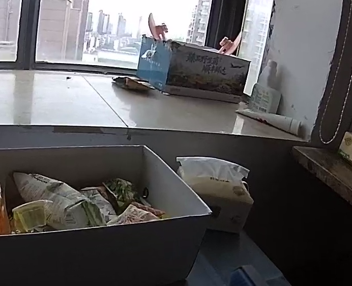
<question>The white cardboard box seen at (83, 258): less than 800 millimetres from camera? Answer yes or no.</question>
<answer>yes</answer>
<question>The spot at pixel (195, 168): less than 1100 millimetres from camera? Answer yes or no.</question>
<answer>yes</answer>
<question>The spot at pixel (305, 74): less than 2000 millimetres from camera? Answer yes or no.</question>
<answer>yes</answer>
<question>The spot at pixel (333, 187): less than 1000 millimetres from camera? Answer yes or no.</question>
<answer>yes</answer>
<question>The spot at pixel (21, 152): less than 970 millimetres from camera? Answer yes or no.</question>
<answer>yes</answer>
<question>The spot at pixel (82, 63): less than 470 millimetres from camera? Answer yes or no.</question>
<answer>no</answer>
